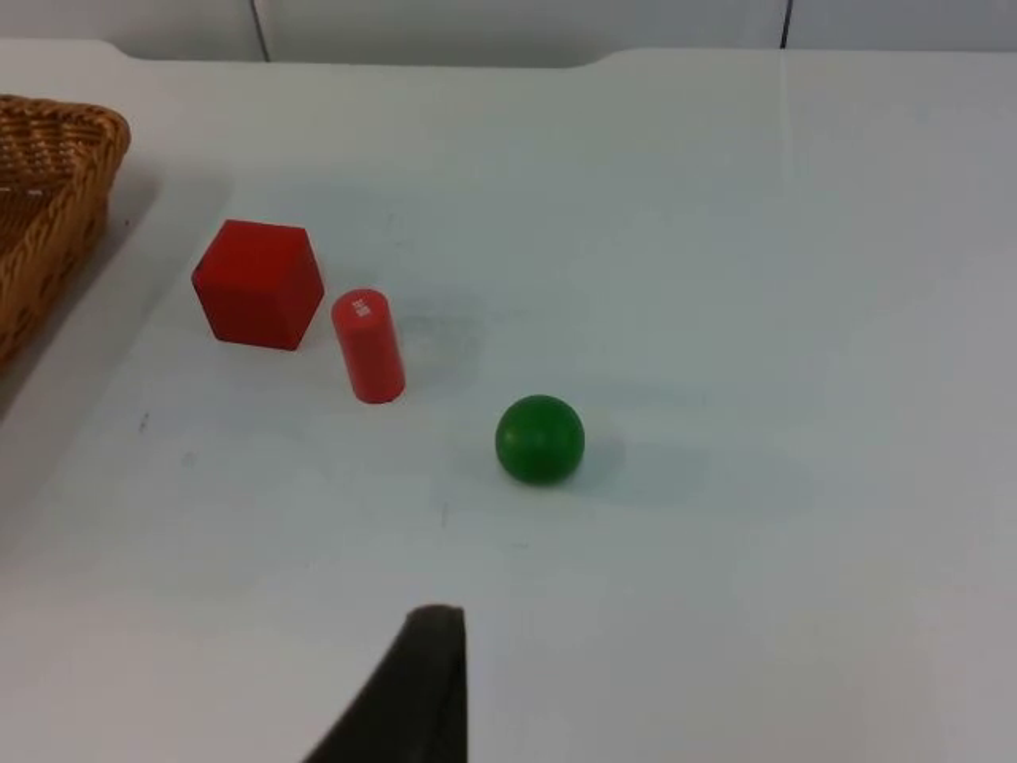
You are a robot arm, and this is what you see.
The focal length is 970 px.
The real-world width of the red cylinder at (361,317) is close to three centimetres.
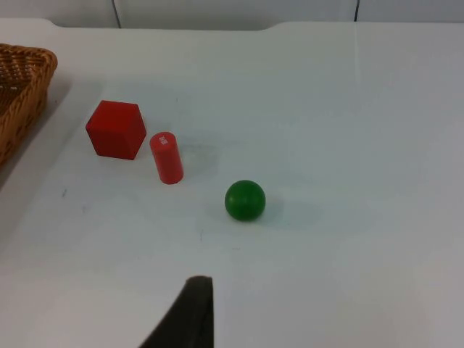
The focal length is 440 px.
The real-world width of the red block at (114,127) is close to eight centimetres.
